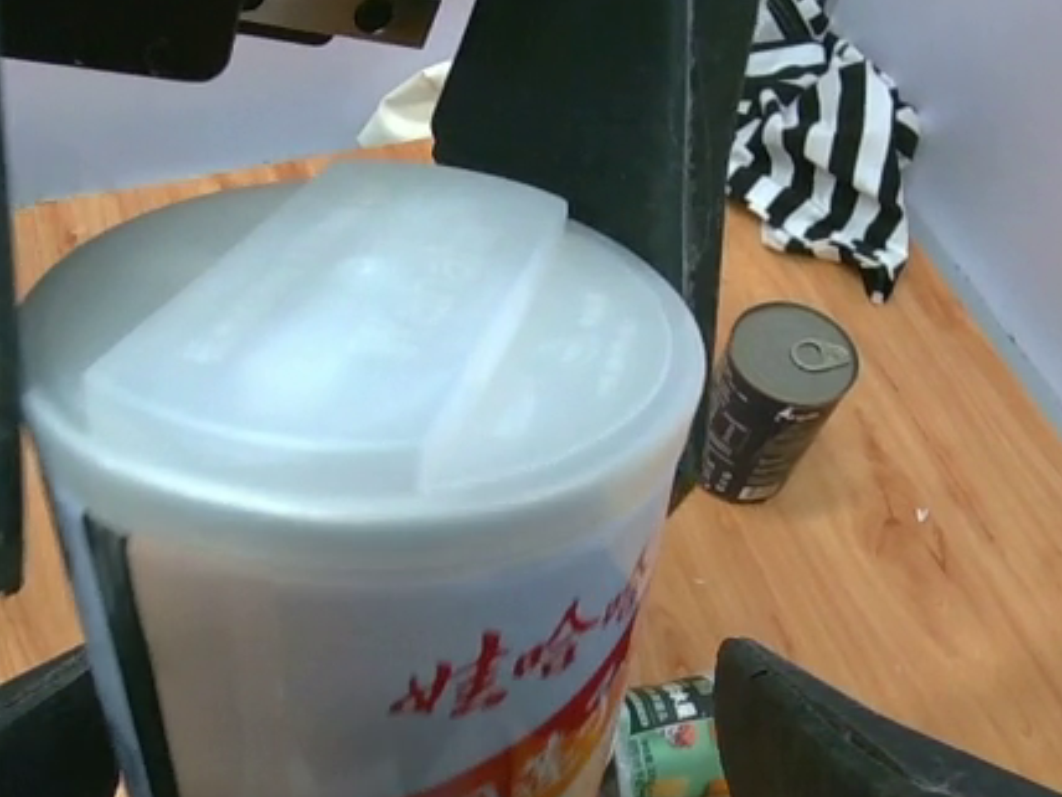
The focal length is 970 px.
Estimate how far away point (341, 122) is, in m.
0.80
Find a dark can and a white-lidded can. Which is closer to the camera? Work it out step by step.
Dark can: pixel (787, 366), depth: about 54.2 cm
White-lidded can: pixel (358, 415), depth: about 7.6 cm
Depths: 7.6 < 54.2
Answer: white-lidded can
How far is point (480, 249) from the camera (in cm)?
9.8
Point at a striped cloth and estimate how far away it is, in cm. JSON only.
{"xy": [827, 132], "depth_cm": 71.8}
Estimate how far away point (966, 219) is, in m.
0.75
